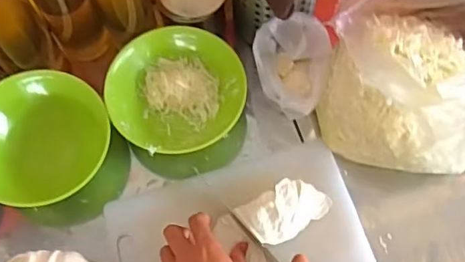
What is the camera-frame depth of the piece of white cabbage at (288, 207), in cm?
63.2
